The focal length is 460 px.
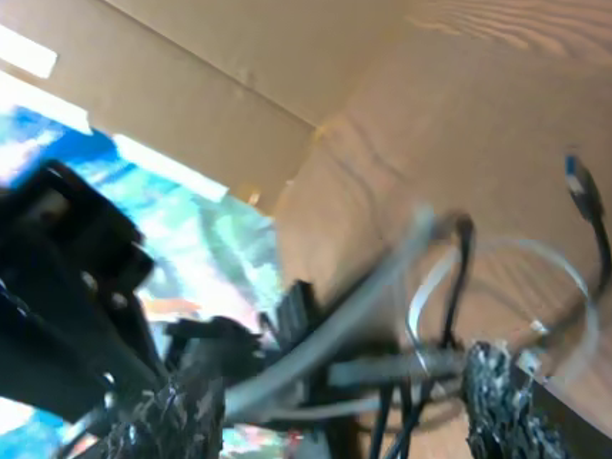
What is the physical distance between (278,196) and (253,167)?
0.276ft

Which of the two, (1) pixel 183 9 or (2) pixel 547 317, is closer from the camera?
(2) pixel 547 317

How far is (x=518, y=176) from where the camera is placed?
1.257 feet

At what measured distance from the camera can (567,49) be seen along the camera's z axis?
0.40 m

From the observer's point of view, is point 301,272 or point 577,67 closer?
point 577,67

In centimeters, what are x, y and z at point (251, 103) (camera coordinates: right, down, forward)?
(-10.4, -24.8, 91.2)

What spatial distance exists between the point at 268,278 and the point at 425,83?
24.28 inches

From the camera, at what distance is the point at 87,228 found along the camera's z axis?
0.670ft

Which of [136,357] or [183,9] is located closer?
[136,357]

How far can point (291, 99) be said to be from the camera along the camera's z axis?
91.4 centimetres

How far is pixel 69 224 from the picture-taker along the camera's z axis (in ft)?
0.64

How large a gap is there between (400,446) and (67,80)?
2.744ft

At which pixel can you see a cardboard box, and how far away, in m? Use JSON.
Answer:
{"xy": [166, 52], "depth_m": 0.854}

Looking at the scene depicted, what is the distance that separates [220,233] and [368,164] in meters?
0.47

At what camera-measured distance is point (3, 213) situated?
0.18 meters

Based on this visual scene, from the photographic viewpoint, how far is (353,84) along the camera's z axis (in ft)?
2.98

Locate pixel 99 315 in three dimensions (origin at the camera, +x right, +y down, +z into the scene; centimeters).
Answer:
(-7.4, 3.1, 17.1)

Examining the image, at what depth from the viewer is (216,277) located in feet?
3.55
